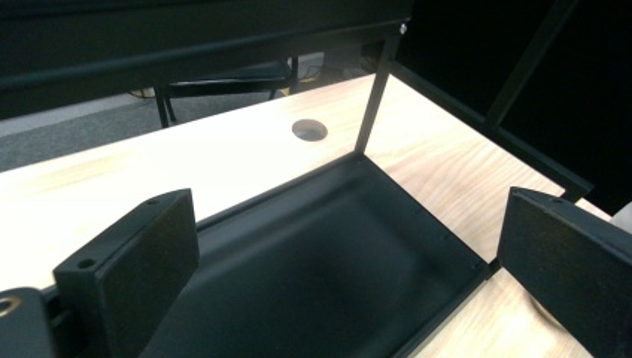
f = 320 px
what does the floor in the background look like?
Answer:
it's a grey floor that looks like carpet.
When you look at this photo, can you tell me which of the two, the tabletop at <310, 130> or the bottom tray at <328, 252>, is positioned farther away from the camera that took it?
Answer:
That would be the tabletop.
What's the distance to the spot at pixel <231, 196> from the camera position? Round it.
Answer:
32 cm from the camera.
Does the gap between the lens and the spot at pixel <29, 187> exceed 13 cm?
Answer:
Yes
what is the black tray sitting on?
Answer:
a light wooden tabletop
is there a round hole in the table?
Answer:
yes, there is
